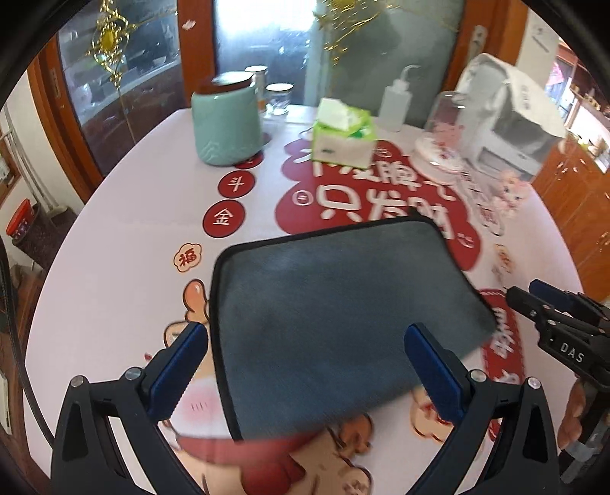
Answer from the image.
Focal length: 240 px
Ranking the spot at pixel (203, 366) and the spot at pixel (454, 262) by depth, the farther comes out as the spot at pixel (454, 262).
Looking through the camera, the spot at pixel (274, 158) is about 36 cm away.
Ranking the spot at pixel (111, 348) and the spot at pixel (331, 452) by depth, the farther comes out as the spot at pixel (111, 348).
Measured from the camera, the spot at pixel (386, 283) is 24 cm away.
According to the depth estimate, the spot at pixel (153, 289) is 22 cm from the camera.
